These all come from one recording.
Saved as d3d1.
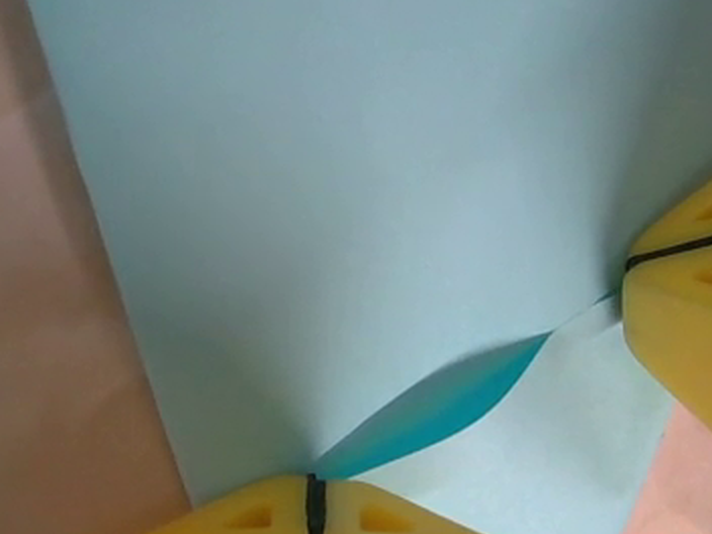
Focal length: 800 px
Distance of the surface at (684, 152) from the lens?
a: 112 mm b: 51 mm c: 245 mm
a: 112 mm
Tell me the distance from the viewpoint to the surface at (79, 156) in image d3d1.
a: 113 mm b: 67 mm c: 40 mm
b: 67 mm
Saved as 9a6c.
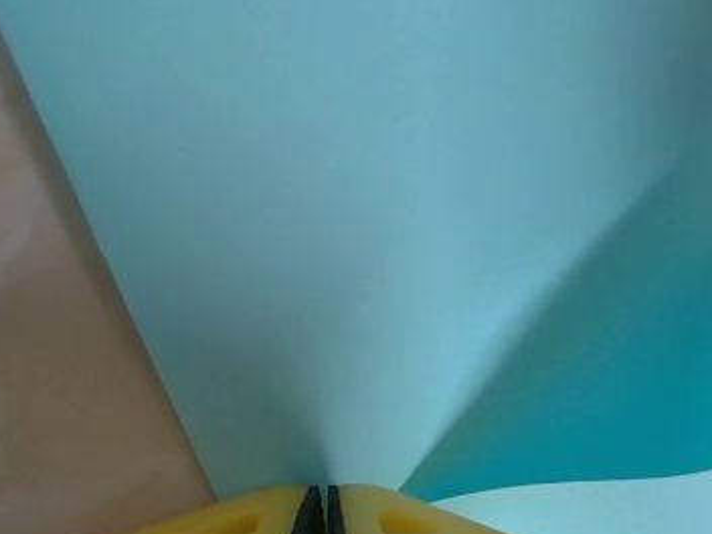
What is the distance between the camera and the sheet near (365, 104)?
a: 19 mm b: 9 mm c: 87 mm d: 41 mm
c: 87 mm
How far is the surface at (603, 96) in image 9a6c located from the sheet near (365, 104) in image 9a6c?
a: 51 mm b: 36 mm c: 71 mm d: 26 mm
b: 36 mm
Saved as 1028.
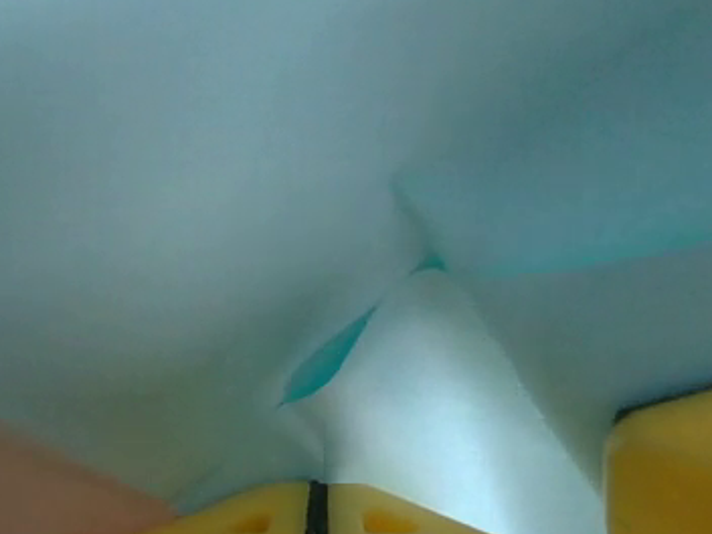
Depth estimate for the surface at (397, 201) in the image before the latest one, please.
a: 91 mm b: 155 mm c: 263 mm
a: 91 mm
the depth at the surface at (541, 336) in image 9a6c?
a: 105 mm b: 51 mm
a: 105 mm
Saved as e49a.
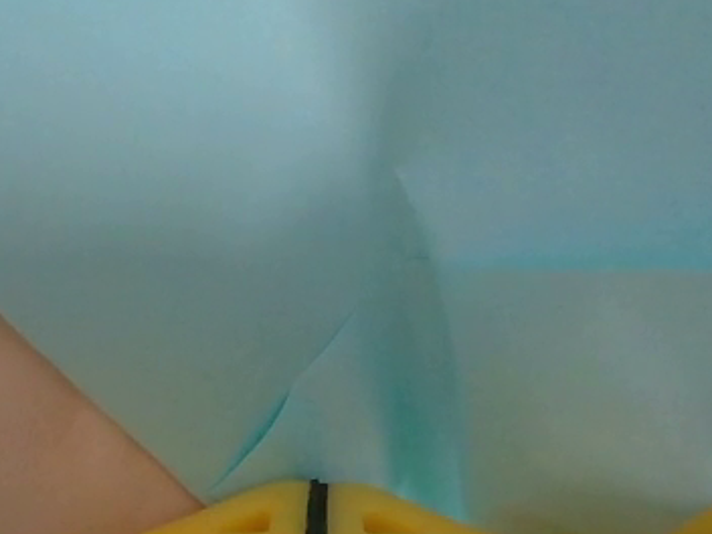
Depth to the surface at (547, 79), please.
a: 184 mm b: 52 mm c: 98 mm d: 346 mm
c: 98 mm
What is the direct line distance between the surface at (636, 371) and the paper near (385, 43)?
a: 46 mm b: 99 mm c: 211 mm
a: 46 mm
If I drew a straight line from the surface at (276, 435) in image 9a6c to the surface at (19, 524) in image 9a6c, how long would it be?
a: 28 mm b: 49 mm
a: 28 mm
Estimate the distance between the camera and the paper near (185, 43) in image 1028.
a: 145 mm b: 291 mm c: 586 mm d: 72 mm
d: 72 mm
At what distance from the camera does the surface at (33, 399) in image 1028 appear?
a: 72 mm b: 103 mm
a: 72 mm
